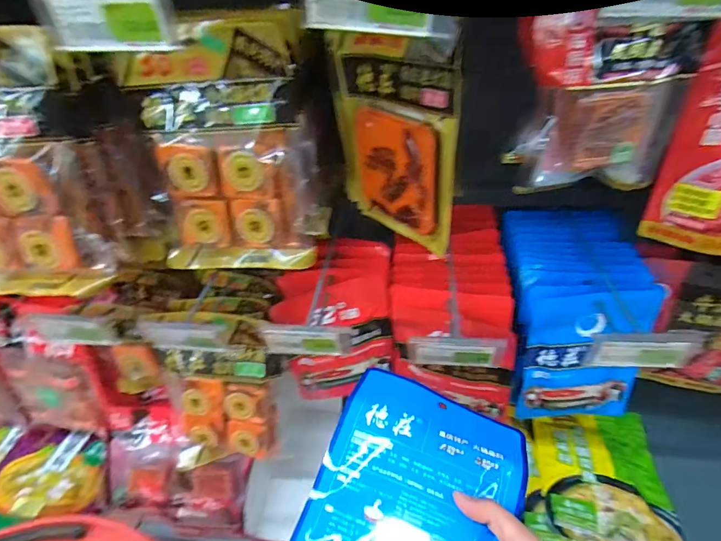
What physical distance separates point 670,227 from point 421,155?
0.30 meters

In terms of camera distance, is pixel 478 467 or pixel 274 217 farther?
pixel 274 217

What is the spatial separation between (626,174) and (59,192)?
536 mm

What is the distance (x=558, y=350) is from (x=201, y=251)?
0.47m

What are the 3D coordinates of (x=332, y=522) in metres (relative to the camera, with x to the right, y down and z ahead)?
(-0.021, 0.190, 0.309)

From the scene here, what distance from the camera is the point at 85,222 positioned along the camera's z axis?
431 millimetres

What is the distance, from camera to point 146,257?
1.633 ft

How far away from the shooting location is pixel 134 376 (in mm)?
609

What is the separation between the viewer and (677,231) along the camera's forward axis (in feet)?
1.49

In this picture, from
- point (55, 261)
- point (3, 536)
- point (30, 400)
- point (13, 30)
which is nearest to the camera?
point (13, 30)

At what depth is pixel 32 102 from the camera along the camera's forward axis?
360 millimetres

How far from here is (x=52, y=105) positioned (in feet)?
1.21

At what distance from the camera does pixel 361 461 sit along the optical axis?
334mm

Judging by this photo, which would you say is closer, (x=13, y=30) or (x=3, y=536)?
(x=13, y=30)

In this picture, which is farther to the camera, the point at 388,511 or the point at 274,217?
the point at 274,217

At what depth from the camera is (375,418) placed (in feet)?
1.15

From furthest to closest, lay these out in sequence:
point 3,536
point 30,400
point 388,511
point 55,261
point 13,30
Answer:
point 30,400 → point 3,536 → point 55,261 → point 13,30 → point 388,511

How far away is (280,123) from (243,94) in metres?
0.04

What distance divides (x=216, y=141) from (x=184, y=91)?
53 millimetres

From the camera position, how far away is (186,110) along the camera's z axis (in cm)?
41.6

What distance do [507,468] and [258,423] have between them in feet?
1.12

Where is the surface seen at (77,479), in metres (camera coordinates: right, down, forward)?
(-0.460, 0.339, 0.675)

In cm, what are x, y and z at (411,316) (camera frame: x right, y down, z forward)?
(6.8, 6.1, 54.3)
